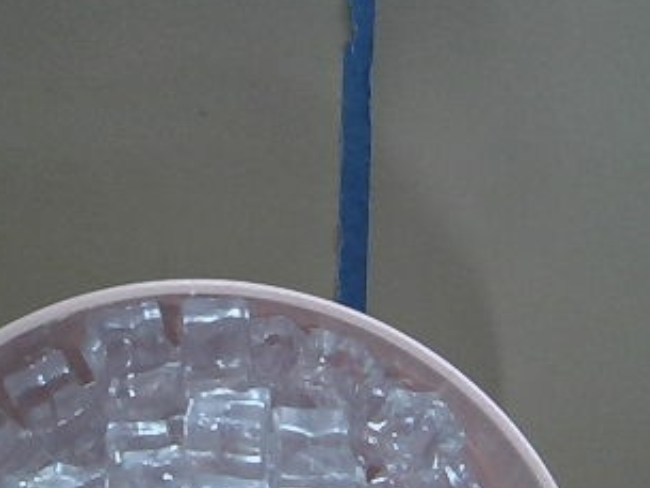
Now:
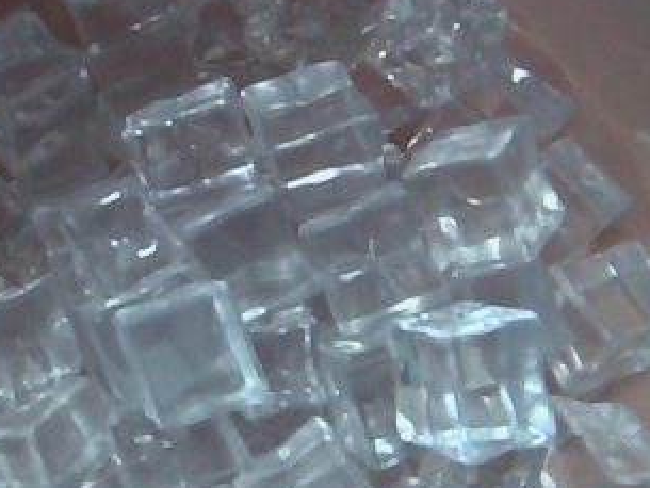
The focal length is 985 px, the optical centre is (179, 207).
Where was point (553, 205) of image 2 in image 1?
out of view
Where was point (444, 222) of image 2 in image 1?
out of view
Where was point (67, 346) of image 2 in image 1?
out of view
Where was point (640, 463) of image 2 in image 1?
out of view
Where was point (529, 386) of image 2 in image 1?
out of view
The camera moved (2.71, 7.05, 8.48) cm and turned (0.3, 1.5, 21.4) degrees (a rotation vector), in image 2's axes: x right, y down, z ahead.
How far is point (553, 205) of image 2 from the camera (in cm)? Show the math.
Same point in image 1: out of view, so can't triangulate
Estimated depth ≈ 19.5 cm
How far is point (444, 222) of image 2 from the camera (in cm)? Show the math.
Same point in image 1: out of view, so can't triangulate
Estimated depth ≈ 19.3 cm
